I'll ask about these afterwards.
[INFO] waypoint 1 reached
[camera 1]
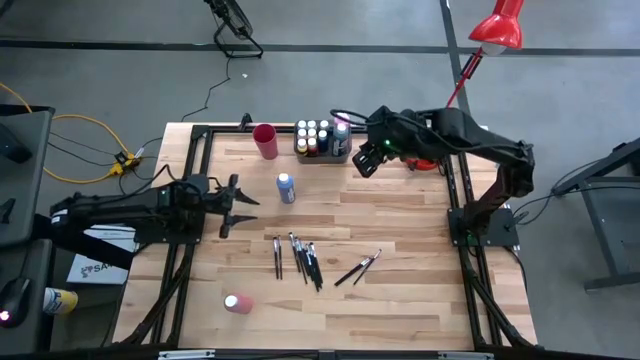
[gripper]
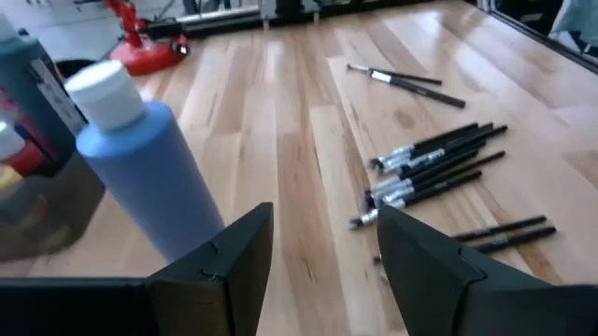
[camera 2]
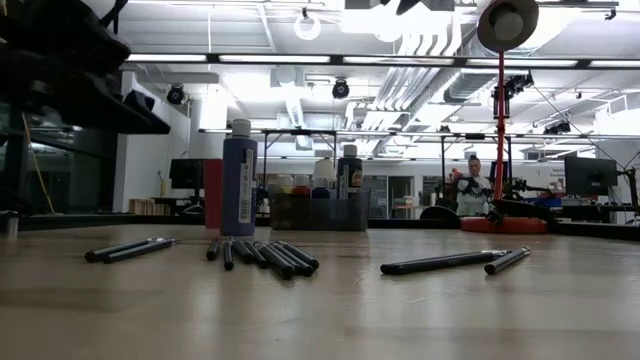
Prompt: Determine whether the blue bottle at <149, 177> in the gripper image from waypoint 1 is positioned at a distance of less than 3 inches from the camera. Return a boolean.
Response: false

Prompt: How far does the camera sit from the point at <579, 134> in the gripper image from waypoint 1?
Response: around 11.9 inches

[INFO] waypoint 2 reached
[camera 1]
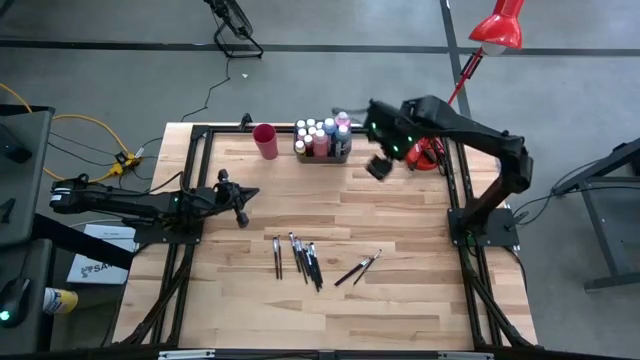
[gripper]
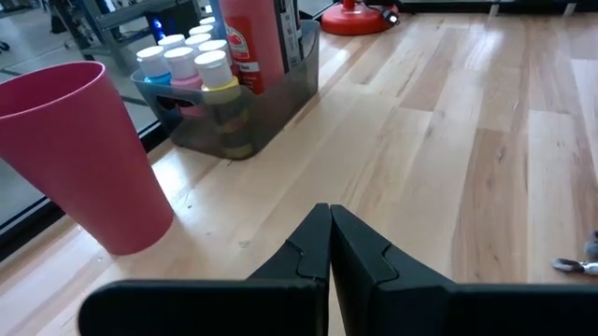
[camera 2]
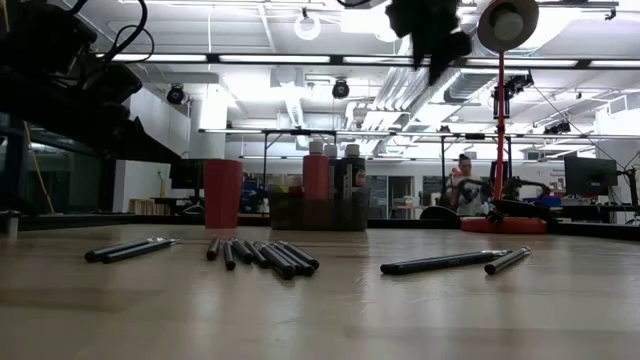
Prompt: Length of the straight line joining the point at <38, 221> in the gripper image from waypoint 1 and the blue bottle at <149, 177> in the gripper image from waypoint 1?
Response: around 6.9 inches

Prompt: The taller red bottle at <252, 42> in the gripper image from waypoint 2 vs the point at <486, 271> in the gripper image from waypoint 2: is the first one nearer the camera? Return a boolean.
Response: false

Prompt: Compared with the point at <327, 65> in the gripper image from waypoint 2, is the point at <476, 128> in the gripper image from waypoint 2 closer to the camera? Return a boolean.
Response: true

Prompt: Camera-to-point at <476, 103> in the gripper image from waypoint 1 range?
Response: around 14.3 inches

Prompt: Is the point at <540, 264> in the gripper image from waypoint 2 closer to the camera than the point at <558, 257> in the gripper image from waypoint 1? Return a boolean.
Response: true

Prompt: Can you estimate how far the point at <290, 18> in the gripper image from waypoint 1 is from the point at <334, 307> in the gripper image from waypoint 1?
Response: around 23.8 inches

